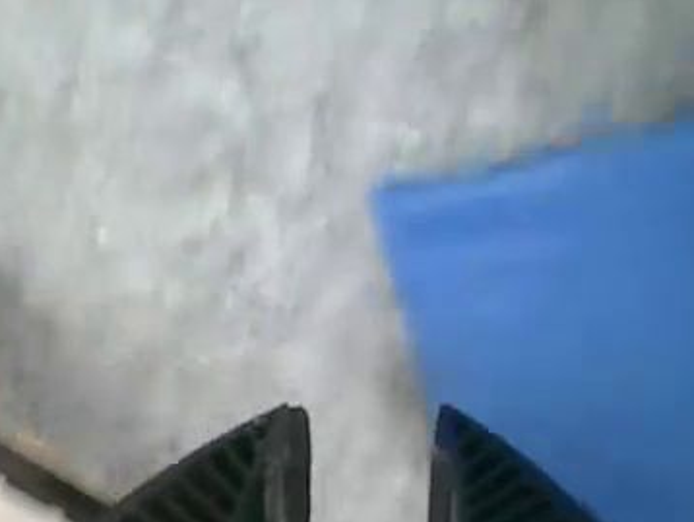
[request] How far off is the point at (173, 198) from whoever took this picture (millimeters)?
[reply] 140 millimeters
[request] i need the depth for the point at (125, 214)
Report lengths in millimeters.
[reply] 143 millimeters
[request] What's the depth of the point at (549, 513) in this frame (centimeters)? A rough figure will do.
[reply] 10 centimeters
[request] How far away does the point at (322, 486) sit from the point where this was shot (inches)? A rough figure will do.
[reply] 7 inches
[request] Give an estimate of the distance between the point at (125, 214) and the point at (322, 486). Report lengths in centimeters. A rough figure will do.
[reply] 7 centimeters
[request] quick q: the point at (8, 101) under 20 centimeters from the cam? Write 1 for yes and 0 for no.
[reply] 1
